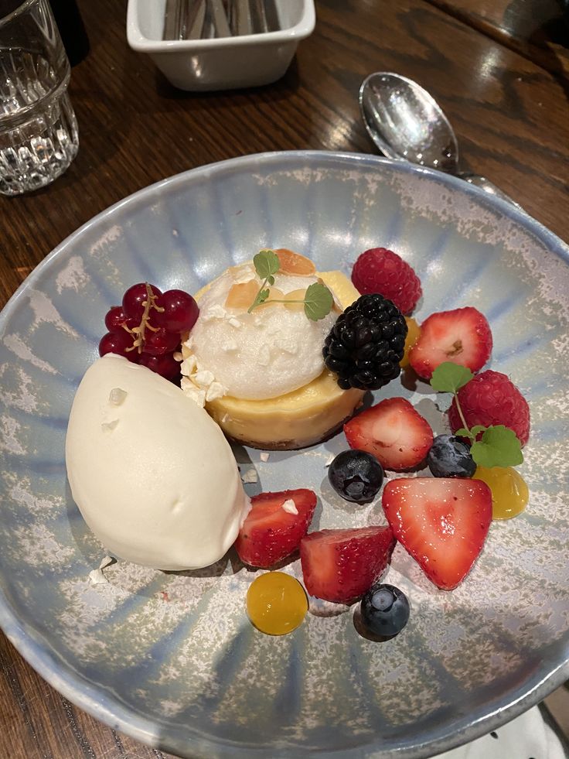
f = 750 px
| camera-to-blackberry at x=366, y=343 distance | 8 inches |
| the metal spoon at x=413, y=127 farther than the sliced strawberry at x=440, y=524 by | 4 inches |
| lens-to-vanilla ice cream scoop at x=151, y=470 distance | 8 inches |
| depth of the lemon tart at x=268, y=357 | 9 inches |
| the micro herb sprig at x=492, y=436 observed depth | 9 inches |
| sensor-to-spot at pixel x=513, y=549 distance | 8 inches |
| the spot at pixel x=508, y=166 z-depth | 12 inches |
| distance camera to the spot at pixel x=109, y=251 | 10 inches |
